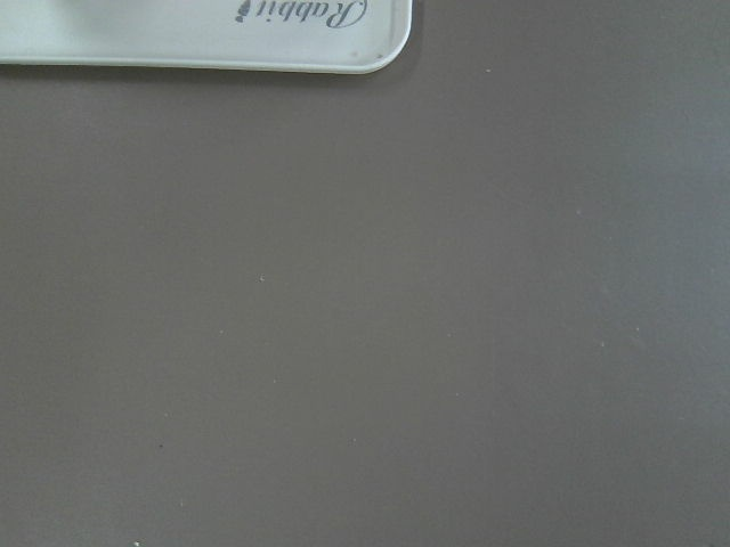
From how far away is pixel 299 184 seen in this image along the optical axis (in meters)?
0.347

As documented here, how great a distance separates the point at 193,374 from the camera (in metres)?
0.336

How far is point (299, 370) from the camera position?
13.25 inches

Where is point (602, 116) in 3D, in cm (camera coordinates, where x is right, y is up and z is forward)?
(15.7, 10.6, 35.1)

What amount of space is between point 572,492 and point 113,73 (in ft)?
1.321

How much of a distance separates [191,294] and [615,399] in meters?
0.278

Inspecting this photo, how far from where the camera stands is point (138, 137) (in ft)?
1.144

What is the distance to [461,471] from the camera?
332 mm

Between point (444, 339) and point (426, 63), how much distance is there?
183 mm

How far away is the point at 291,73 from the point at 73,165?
0.509 ft

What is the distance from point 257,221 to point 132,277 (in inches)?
3.43

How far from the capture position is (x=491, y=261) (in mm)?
343

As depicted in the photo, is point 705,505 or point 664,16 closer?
point 705,505

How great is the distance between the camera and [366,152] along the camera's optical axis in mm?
349

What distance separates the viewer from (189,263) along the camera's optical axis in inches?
13.46

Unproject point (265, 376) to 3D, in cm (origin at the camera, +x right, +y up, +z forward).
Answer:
(-6.4, -6.3, 33.6)

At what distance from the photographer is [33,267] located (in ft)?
1.119

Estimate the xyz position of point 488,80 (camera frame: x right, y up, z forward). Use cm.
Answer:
(8.2, 13.1, 35.3)

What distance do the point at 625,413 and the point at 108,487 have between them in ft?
1.075
